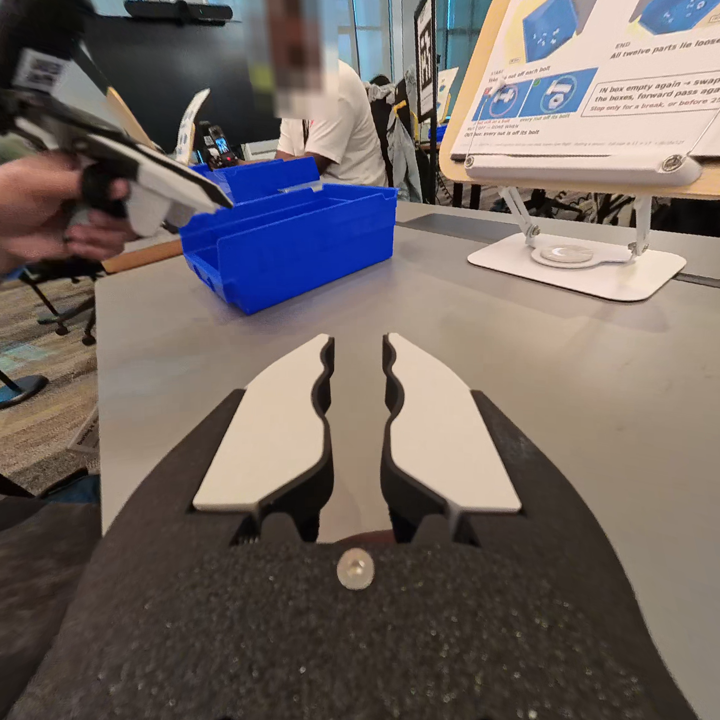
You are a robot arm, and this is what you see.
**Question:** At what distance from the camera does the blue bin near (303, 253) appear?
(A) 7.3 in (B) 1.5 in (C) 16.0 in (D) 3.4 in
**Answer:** C

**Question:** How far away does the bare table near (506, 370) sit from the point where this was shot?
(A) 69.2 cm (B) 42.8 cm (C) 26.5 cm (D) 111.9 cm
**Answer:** C

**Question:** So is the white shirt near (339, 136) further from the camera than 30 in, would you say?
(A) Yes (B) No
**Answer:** A

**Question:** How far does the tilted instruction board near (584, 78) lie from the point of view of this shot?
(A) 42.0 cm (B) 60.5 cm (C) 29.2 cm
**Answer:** C

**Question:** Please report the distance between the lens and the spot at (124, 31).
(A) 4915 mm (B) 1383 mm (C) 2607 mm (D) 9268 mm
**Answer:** C

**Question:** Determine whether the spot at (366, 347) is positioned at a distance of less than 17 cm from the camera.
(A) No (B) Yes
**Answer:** A

